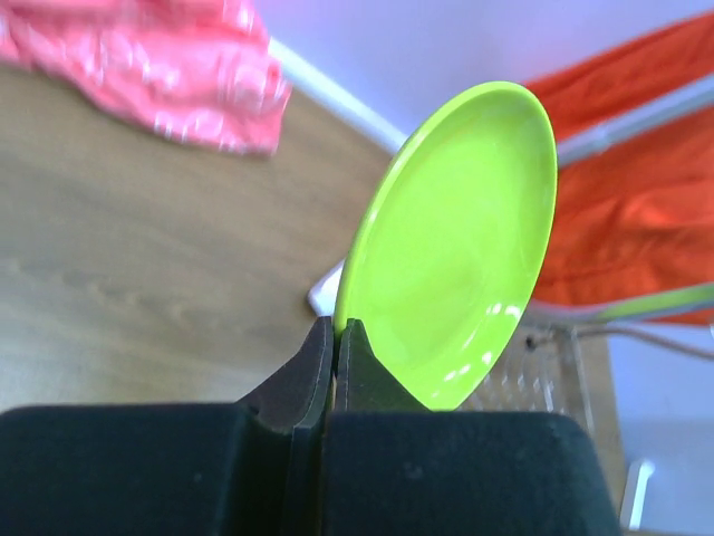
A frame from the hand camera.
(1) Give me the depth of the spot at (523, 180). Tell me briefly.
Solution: 20.3 cm, roughly.
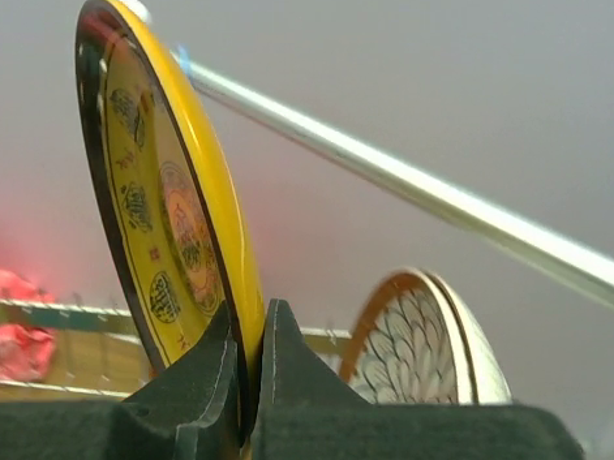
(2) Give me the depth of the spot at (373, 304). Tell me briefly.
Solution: 36.0 cm, roughly.
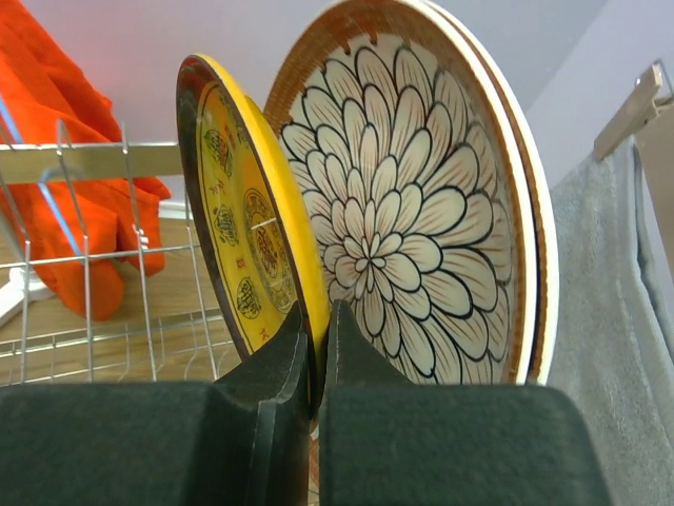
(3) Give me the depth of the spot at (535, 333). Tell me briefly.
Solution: 9.5 cm, roughly.
